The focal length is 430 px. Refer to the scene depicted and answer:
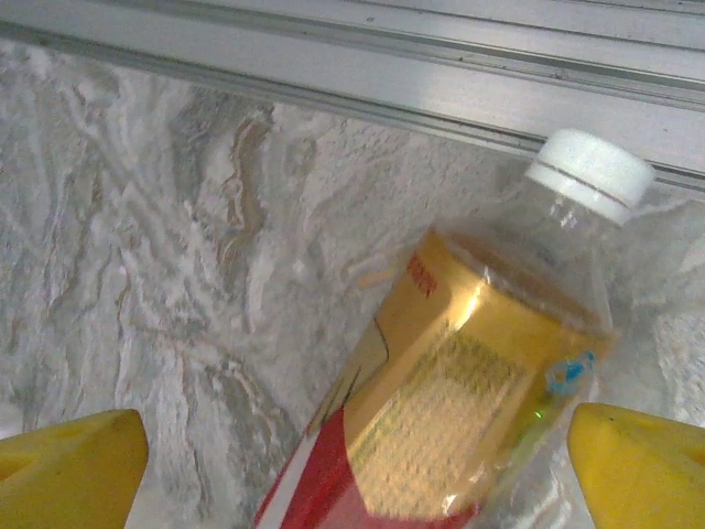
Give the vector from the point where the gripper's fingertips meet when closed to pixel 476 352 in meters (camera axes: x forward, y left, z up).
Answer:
(0.019, -0.031, 0.013)

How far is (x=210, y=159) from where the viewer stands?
0.688 ft

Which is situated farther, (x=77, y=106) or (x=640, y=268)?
(x=77, y=106)

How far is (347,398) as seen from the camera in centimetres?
13.9

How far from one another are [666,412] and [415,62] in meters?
0.164

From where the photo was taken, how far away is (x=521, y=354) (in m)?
0.110

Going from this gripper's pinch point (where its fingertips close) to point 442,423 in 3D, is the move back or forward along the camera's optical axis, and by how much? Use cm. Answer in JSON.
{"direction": "forward", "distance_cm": 2.5}

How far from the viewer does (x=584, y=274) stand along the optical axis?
159mm

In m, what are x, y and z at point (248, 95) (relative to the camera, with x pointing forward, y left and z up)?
(0.197, 0.048, 0.078)

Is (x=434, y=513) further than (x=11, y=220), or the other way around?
(x=11, y=220)

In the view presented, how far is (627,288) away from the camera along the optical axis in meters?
0.154

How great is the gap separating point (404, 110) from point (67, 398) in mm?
284

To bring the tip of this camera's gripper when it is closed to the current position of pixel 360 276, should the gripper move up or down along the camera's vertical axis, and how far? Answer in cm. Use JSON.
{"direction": "up", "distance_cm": 3.1}

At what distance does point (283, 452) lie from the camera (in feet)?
0.741

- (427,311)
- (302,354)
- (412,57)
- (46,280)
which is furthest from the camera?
(46,280)

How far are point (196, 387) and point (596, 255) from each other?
209 millimetres

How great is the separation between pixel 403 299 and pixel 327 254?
0.237ft

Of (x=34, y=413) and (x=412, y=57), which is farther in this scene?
(x=34, y=413)

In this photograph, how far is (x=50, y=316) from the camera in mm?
277

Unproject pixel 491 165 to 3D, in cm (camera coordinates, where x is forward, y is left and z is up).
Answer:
(16.4, -5.3, 3.8)

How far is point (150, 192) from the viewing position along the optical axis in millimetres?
228

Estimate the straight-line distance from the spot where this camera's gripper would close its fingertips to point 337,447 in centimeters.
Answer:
4.8

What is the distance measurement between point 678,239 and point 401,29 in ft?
0.426

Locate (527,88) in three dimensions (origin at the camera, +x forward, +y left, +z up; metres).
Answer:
(0.161, -0.065, 0.066)

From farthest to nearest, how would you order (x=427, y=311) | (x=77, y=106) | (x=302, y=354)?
1. (x=77, y=106)
2. (x=302, y=354)
3. (x=427, y=311)

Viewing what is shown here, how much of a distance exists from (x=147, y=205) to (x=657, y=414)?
25.1 cm

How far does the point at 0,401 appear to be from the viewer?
1.037 feet
